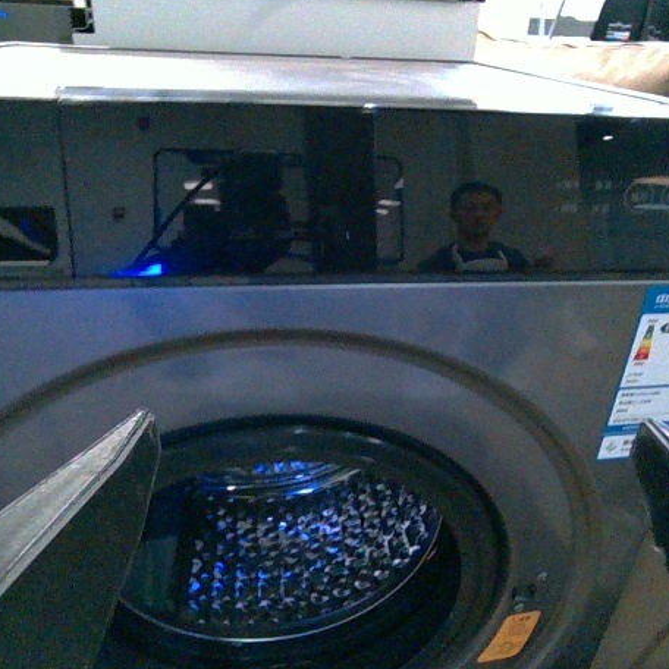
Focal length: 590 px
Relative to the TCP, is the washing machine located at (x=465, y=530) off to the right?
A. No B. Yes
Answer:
B.
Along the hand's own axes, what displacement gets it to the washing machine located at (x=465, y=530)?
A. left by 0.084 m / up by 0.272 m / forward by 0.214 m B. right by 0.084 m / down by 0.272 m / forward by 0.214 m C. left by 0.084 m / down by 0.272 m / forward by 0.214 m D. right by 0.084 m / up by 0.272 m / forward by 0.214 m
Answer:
B.
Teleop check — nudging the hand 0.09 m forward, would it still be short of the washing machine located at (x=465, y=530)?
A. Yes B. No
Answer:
A.
